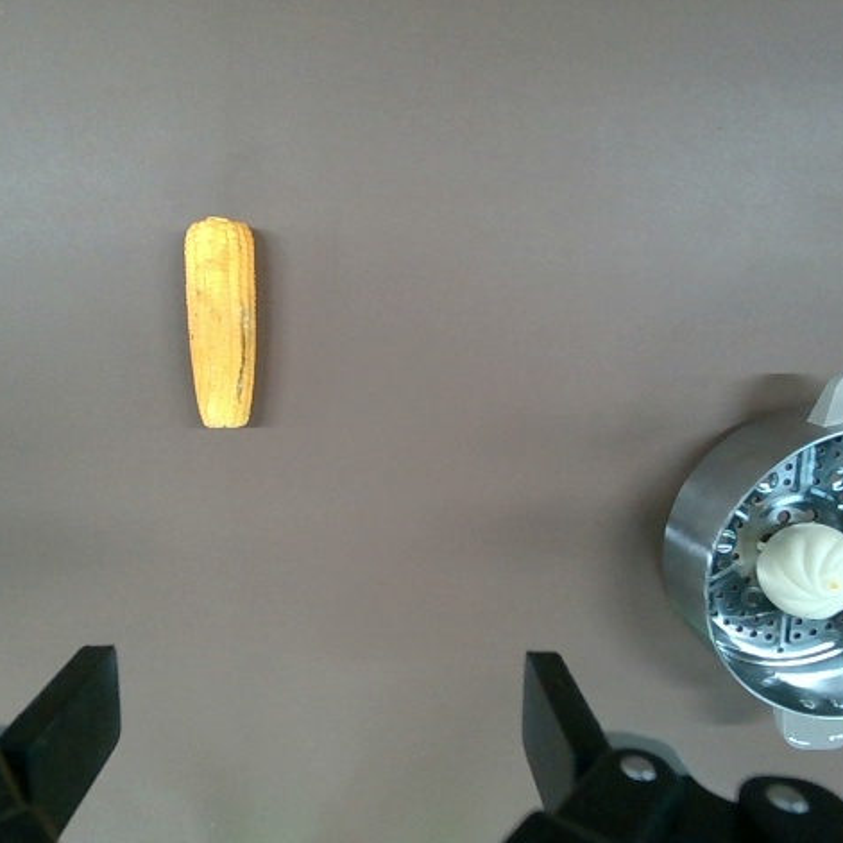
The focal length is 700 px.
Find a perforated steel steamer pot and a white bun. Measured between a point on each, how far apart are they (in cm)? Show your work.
Perforated steel steamer pot: pixel (691, 541), depth ≈ 52.8 cm
White bun: pixel (811, 564), depth ≈ 53.6 cm
Offset in the image plane ≈ 10.0 cm
Depth offset = 53.6 - 52.8 = 0.8 cm
Distance = sqrt(offset in the image plane^2 + depth offset^2) = sqrt(10.0^2 + 0.8^2) = 10.0 cm
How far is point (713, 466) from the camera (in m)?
0.540
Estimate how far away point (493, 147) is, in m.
0.517
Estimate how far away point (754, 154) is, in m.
0.520
